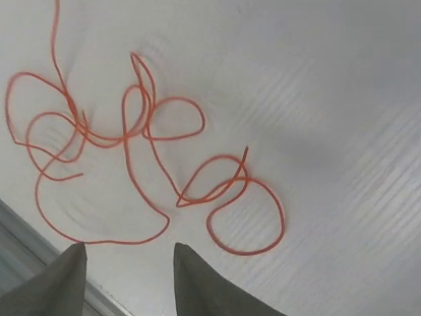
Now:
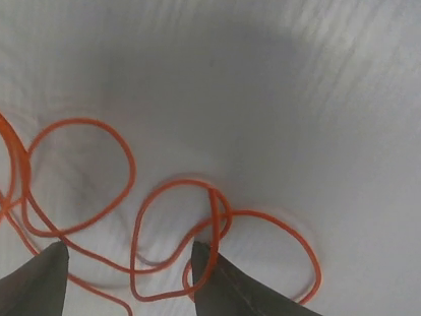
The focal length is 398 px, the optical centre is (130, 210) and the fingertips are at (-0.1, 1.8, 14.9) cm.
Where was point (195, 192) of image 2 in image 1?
[233, 164]
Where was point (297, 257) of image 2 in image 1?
[274, 219]
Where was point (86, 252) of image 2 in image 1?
[159, 179]
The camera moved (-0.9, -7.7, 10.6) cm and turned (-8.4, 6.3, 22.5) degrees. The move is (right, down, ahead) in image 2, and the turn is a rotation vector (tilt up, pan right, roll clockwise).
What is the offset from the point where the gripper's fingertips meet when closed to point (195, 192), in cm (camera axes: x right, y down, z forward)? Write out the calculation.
Same point in image 1: (233, 164)
Lens distortion: small
Without the rotation = (233, 164) rotated by (8.4, -6.3, -22.5) degrees = (154, 78)
Parallax in y = 78 - 192 = -114 px
Pixels from centre = 78 - 210 = -132 px
Depth = (focal length * move down - pixels from centre * move ahead) / parallax = (398 * (-7.7) - (-132) * 10.6) / (-114) = (-3064.6 - (-1399.2)) / (-114) = -1665.4 / (-114) = 14.6 cm
Right of the camera = (x - centre x) * depth / focal length = (195 - 130) * 14.6 / 398 = 2.4 cm
Down from the camera = (y - centre y) * depth / focal length = (192 - 210) * 14.6 / 398 = -0.7 cm
Offset = (right, down, depth) - fingertips = (2.4, -0.7, 14.6) - (-0.1, 1.8, 14.9) = (2.5, -2.5, -0.3) cm
Is that point where the fingertips would close? no
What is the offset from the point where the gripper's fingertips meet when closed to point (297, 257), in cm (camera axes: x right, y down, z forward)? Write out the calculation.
Same point in image 1: (274, 219)
Lens distortion: small
Without the rotation = (274, 219) rotated by (8.4, -6.3, -22.5) degrees = (211, 116)
Parallax in y = 116 - 257 = -141 px
Pixels from centre = 116 - 210 = -94 px
Depth = (focal length * move down - pixels from centre * move ahead) / parallax = (398 * (-7.7) - (-94) * 10.6) / (-141) = (-3064.6 - (-996.4)) / (-141) = -2068.2 / (-141) = 14.7 cm
Right of the camera = (x - centre x) * depth / focal length = (297 - 130) * 14.7 / 398 = 6.2 cm
Down from the camera = (y - centre y) * depth / focal length = (257 - 210) * 14.7 / 398 = 1.7 cm
Offset = (right, down, depth) - fingertips = (6.2, 1.7, 14.7) - (-0.1, 1.8, 14.9) = (6.3, -0.1, -0.2) cm
Is that point where the fingertips would close? no
